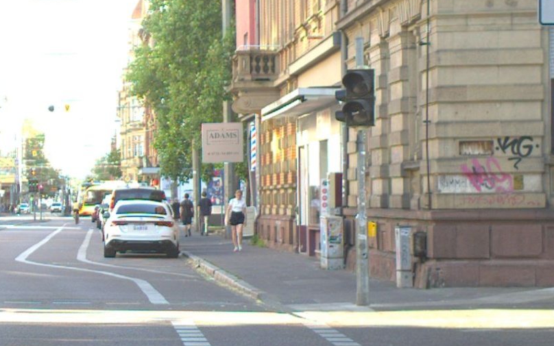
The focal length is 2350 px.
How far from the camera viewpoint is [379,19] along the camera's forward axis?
1686 inches

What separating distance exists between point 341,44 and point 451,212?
694 inches

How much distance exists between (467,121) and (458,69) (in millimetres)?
768

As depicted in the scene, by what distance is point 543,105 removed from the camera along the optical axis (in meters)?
34.2

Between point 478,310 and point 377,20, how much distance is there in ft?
49.0

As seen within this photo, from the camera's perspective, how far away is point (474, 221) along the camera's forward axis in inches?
1352

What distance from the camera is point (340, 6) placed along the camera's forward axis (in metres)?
51.5

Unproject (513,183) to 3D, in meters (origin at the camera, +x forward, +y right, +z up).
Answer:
(34.30, 3.41, -0.15)

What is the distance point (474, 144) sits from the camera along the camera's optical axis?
113 feet

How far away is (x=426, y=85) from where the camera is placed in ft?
126

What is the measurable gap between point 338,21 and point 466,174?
17439 millimetres

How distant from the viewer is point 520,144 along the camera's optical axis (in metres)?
34.3

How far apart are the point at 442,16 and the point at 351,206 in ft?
35.7

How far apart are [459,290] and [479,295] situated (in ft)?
5.05

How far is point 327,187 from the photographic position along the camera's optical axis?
5418 cm

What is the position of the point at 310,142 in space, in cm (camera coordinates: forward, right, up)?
(5948, 84, 77)

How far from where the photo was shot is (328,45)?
5479 cm

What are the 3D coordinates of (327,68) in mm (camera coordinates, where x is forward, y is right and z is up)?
(54530, 1158, 2409)
